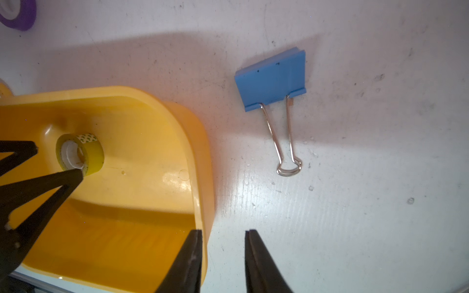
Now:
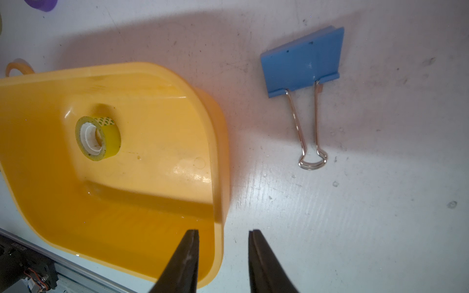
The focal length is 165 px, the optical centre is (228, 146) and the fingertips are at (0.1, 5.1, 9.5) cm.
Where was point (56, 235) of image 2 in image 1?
[37, 259]
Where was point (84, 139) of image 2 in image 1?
[65, 157]
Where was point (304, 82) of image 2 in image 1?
[276, 97]
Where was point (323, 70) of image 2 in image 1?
[291, 86]
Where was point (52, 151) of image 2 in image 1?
[30, 171]
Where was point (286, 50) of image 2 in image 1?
[257, 70]
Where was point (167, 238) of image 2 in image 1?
[154, 252]
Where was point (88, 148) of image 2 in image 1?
[70, 166]
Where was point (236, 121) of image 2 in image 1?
[217, 134]
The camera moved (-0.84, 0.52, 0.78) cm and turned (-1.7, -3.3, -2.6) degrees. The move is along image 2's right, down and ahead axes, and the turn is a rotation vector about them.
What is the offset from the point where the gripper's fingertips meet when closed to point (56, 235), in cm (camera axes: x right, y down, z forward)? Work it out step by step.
In image 1: (37, 259)
Lens distortion: small
With the camera's turn undone = (37, 259) rotated by (1.7, 3.3, 2.6) degrees = (57, 238)
Disparity in y = 238 - 235 = 3 px, too small to triangulate
Estimated depth ≈ 19.1 cm
Right of the camera ≈ -20.0 cm
Down from the camera ≈ 9.7 cm
From the fingertips = (right, down, depth) - fingertips = (-20.0, 9.7, 19.1) - (0.1, 5.1, 9.5) = (-20.1, 4.6, 9.6) cm
Would the fingertips close on that exact spot? no
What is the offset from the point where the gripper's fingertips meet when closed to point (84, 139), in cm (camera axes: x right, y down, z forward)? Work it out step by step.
In image 1: (65, 157)
Lens distortion: small
With the camera's turn undone = (65, 157) rotated by (1.7, 3.3, 2.6) degrees = (83, 145)
Disparity in y = 145 - 139 = 6 px, too small to triangulate
Estimated depth ≈ 19.5 cm
Right of the camera ≈ -17.2 cm
Down from the camera ≈ -0.7 cm
From the fingertips = (right, down, depth) - fingertips = (-17.2, -0.7, 19.5) - (0.1, 5.1, 9.5) = (-17.3, -5.8, 10.0) cm
Would the fingertips close on that exact spot? no
